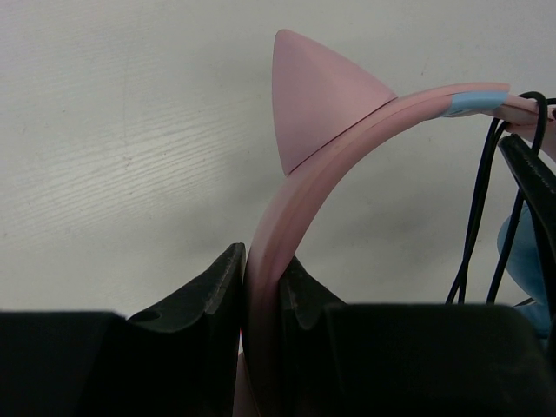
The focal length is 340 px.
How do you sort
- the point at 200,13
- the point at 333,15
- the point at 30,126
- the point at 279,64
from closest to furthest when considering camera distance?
the point at 279,64 → the point at 30,126 → the point at 200,13 → the point at 333,15

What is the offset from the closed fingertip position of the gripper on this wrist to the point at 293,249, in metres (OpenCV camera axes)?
(0.011, -0.006, -0.044)

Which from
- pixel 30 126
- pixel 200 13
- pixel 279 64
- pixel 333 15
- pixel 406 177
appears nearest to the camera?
pixel 279 64

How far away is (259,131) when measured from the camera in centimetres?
31.4

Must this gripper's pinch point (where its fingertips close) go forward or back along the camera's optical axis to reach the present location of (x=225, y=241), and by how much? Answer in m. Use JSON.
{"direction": "forward", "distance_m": 0.165}

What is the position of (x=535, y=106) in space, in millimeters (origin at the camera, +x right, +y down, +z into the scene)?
(93, -38, 120)

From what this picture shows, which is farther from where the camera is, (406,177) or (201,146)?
(406,177)

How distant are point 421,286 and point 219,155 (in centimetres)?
25.5

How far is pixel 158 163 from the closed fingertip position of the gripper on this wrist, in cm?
18.5

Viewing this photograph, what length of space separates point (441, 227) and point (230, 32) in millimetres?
291

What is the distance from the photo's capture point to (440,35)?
1.152ft

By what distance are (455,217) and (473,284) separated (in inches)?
3.22

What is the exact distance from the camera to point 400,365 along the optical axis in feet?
0.100

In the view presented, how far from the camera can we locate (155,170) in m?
0.296

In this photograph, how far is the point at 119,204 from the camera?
11.46 inches

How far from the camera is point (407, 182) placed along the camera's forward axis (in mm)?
354

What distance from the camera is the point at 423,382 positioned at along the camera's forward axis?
3.0 centimetres

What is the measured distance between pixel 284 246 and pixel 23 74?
28.7 centimetres

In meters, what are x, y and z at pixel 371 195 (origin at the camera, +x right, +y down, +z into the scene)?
(0.099, -0.019, 0.345)

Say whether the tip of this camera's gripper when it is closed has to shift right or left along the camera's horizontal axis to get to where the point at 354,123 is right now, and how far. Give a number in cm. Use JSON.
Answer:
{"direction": "right", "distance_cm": 3.0}

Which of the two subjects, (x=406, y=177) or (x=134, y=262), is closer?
(x=134, y=262)

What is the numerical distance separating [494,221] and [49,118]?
0.458 m

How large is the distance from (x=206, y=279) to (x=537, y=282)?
159 millimetres

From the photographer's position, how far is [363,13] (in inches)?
12.98

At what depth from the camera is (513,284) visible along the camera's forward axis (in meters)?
0.399

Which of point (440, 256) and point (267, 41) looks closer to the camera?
point (267, 41)

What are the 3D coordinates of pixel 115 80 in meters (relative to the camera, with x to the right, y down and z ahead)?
(-0.134, -0.112, 0.283)
